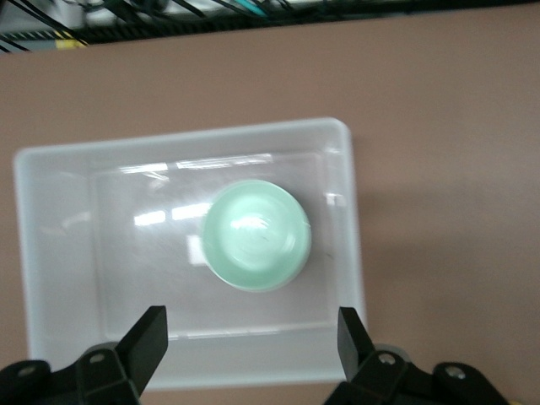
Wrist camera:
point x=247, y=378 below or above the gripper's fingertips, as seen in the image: below
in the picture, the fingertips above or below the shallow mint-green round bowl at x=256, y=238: below
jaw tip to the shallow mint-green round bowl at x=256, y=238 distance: 23.3cm
